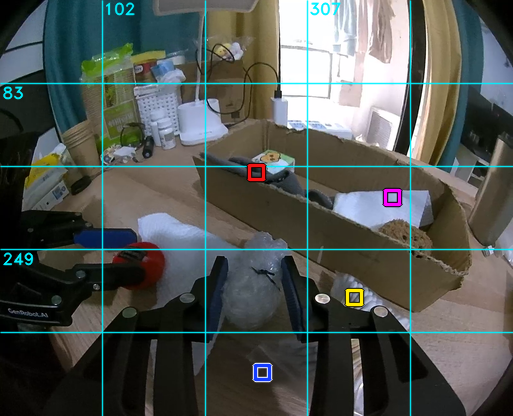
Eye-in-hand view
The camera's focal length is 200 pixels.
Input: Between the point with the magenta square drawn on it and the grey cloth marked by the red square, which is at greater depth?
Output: point with the magenta square drawn on it
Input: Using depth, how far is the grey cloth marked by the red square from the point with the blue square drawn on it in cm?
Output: 14.1
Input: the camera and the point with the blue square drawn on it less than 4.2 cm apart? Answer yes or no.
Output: no
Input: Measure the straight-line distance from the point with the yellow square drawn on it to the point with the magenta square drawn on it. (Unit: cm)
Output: 12.7
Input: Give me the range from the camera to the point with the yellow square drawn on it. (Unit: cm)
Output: 10.9
